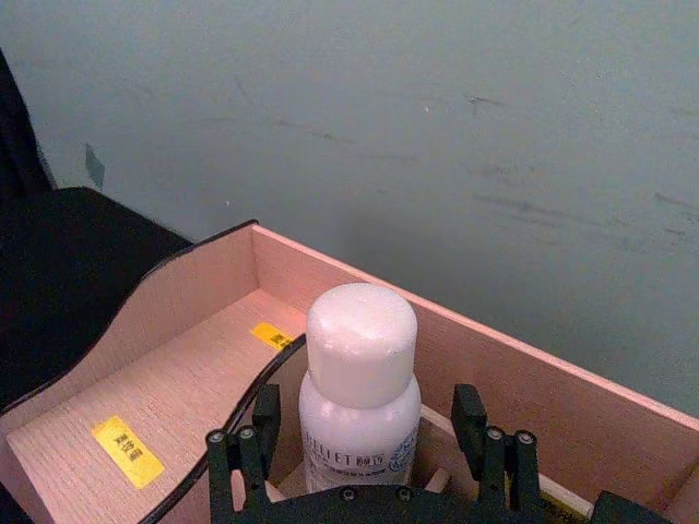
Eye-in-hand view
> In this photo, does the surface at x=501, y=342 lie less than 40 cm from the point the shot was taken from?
yep
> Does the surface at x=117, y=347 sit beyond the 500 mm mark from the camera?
nope
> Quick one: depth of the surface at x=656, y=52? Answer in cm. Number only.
20.0
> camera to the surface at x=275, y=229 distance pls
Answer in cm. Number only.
44.5
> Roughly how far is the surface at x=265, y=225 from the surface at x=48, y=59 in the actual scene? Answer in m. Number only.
0.450
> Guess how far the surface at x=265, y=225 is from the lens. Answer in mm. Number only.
453
